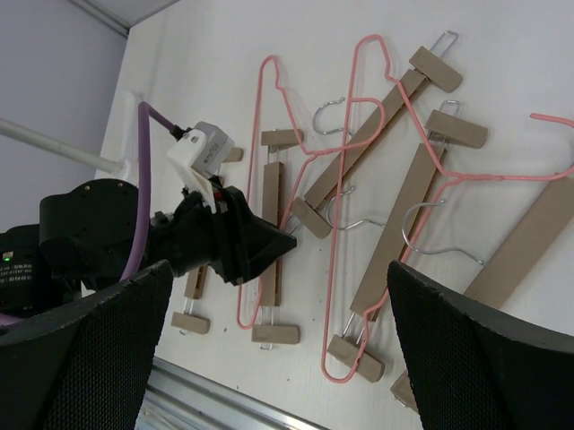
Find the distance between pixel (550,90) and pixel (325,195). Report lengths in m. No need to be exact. 0.24 m
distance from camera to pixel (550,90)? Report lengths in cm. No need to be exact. 31 cm
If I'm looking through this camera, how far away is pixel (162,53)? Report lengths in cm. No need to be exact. 74 cm
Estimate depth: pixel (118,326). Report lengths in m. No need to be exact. 0.10 m
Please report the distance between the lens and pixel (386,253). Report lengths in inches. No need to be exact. 14 in
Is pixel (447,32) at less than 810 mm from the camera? Yes
